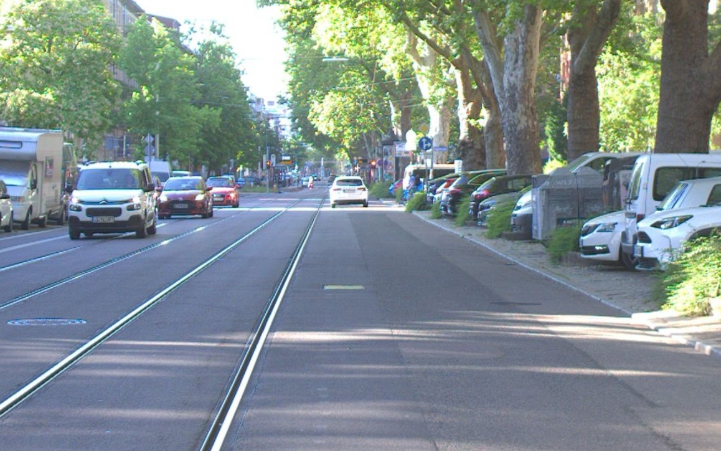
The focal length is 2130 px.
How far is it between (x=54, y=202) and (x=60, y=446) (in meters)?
51.7

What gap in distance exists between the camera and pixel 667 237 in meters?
26.2

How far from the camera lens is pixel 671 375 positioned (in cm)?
1660

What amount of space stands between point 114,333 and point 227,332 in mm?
1066

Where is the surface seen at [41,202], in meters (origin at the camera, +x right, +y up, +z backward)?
(-9.20, 0.66, -61.56)

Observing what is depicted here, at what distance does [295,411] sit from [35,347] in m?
5.25

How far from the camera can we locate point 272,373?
1609 centimetres

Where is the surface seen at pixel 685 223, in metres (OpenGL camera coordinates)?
(3.96, 0.03, -25.99)

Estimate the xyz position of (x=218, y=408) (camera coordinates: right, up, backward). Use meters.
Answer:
(-0.91, -1.17, -13.71)

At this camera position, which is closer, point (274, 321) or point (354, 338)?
point (354, 338)

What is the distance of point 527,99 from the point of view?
62665 mm

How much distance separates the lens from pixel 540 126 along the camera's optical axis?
62462mm

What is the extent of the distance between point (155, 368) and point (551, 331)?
562 cm

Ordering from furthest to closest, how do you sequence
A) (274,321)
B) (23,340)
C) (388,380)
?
(274,321), (23,340), (388,380)

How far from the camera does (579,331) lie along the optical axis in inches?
832

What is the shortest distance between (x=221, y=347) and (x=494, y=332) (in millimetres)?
3227

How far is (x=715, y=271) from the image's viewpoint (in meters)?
22.4

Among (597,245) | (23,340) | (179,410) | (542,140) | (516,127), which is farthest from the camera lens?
(516,127)

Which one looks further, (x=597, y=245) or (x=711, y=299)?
(x=597, y=245)

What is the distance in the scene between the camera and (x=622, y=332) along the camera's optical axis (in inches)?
835

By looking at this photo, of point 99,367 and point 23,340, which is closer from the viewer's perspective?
point 99,367

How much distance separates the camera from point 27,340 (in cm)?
1903

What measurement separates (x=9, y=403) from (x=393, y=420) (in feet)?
8.95
